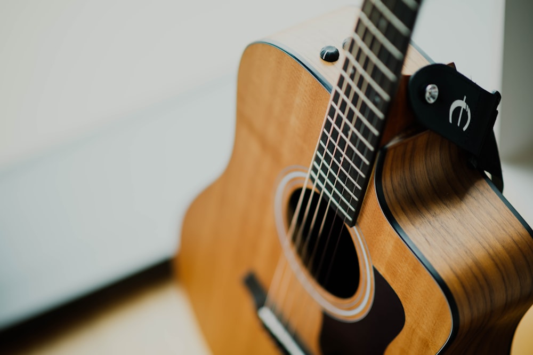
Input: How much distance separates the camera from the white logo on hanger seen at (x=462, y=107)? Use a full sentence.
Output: Seen from the camera, the white logo on hanger seen at (x=462, y=107) lies at a depth of 47.8 centimetres.
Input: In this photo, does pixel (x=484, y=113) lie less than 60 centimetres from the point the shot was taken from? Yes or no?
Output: yes
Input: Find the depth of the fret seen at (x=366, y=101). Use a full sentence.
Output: Seen from the camera, the fret seen at (x=366, y=101) lies at a depth of 46.5 centimetres.
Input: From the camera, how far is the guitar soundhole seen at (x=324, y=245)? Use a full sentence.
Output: In camera coordinates, the guitar soundhole seen at (x=324, y=245) has a depth of 60.4 centimetres.
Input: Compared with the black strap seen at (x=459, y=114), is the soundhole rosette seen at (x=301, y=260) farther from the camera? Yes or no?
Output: yes
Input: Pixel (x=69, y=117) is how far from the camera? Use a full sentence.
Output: Relative to the camera, pixel (x=69, y=117) sits at a depth of 74.0 centimetres.
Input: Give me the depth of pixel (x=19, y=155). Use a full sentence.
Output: Pixel (x=19, y=155) is at a depth of 74.3 centimetres.
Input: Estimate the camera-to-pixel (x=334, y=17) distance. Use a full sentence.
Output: Pixel (x=334, y=17) has a depth from the camera of 55.8 centimetres.
